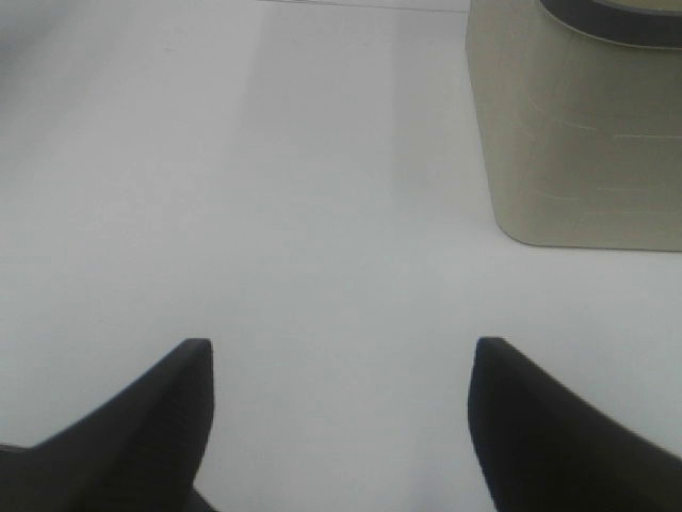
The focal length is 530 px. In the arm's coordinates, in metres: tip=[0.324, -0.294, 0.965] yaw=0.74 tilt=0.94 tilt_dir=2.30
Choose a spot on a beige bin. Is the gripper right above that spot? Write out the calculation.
Beige bin: at (577, 79)
Going straight down, the gripper lands at: (325, 508)
Gap right in the picture: about 0.141 m
Gap up in the picture: about 0.205 m
Picture right, in the arm's axes = (cos(yaw), sin(yaw)) = (cos(0.74), sin(0.74)) = (0.738, 0.674)
Picture up, in the arm's axes = (-sin(yaw), cos(yaw)) = (-0.674, 0.738)
Move = gap right * picture right + gap up * picture up = 0.141 * (0.738, 0.674) + 0.205 * (-0.674, 0.738) = (-0.034, 0.246) m
Goal = tip + move = (0.324, -0.294) + (-0.034, 0.246) = (0.290, -0.048) m
Length of the move = sqrt((-0.034)^2 + 0.246^2) = 0.248 m
Lined up (within 0.02 m)? 0.248 >= 0.02, so no
